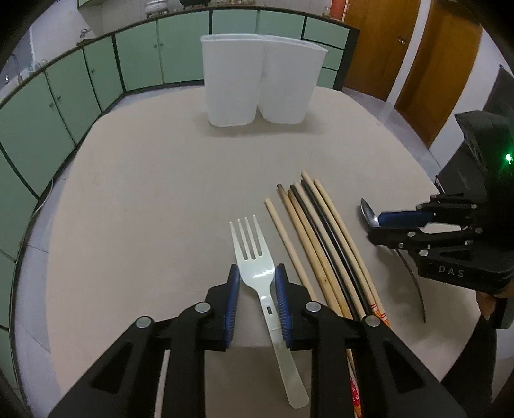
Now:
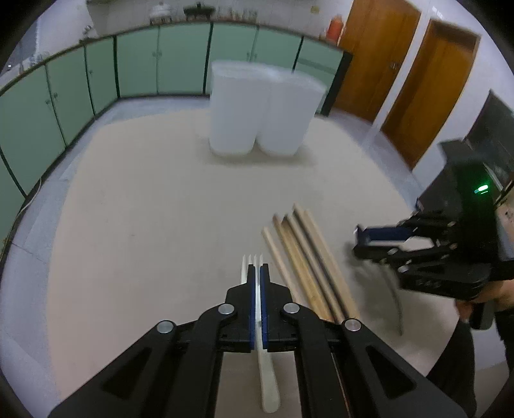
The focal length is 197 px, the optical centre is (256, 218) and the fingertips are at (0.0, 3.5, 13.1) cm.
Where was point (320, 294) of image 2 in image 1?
[335, 274]
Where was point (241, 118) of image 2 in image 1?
[237, 85]
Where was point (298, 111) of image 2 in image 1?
[299, 73]
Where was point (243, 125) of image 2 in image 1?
[241, 92]
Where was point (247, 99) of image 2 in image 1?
[240, 63]
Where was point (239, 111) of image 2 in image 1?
[233, 77]
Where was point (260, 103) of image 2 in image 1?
[255, 65]
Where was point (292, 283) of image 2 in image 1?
[300, 262]
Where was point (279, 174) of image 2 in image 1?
[285, 143]
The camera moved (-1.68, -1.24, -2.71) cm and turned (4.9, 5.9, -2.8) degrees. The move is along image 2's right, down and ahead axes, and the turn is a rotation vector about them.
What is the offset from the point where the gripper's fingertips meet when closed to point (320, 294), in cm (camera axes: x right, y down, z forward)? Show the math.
In image 1: (335, 274)
Lens distortion: small
Without the rotation = (335, 274) rotated by (-4.9, -5.9, 2.8) degrees = (311, 294)
Shift in x = 311 - 320 = -9 px, too small to triangulate
Depth by eye ≈ 18.1 cm
Right of the camera ≈ 6.4 cm
Down from the camera ≈ 7.6 cm
Offset = (right, down, depth) - fingertips = (6.4, 7.6, 18.1) - (0.0, 3.5, 13.1) = (6.4, 4.1, 5.0) cm
Is that point where the fingertips would close? no
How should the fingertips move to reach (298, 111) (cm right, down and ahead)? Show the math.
In image 1: (299, 73)
Lens distortion: too large to triangulate
Depth by eye ≈ 24.0 cm
Right of the camera ≈ 5.8 cm
Down from the camera ≈ -14.9 cm
Offset = (right, down, depth) - fingertips = (5.8, -14.9, 24.0) - (0.0, 3.5, 13.1) = (5.8, -18.4, 10.9) cm
Is that point where the fingertips would close? no
